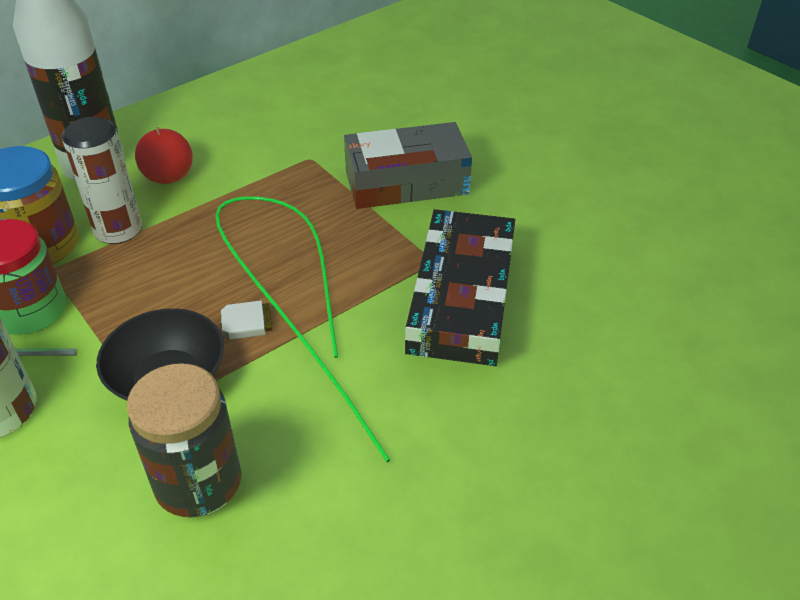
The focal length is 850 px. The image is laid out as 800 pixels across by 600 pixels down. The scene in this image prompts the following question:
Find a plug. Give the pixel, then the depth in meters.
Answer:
(246, 320), 0.833 meters

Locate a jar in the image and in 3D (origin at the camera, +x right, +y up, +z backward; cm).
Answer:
(184, 439), at (-15.8, -10.2, -62.0)

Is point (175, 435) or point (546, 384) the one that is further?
point (546, 384)

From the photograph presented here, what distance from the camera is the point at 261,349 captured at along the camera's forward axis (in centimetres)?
82.2

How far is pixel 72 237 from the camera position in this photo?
913mm

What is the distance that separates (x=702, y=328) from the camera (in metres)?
0.845

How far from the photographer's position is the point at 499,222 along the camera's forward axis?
901 millimetres

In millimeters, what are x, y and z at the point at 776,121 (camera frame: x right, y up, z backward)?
(494, 234, -1109)

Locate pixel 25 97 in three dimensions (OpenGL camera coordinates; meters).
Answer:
(-0.526, 0.285, -1.188)

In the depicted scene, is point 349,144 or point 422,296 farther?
point 349,144

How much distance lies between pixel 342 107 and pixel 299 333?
0.417 meters

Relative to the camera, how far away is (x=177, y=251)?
3.027ft

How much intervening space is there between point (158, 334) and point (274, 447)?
0.172 meters

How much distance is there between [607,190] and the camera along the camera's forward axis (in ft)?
3.294

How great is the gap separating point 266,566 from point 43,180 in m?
0.456

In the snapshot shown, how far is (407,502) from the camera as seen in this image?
70.4 cm

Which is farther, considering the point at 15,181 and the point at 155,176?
the point at 155,176

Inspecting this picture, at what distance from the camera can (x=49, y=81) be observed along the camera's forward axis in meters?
0.918

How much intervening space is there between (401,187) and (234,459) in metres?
0.404
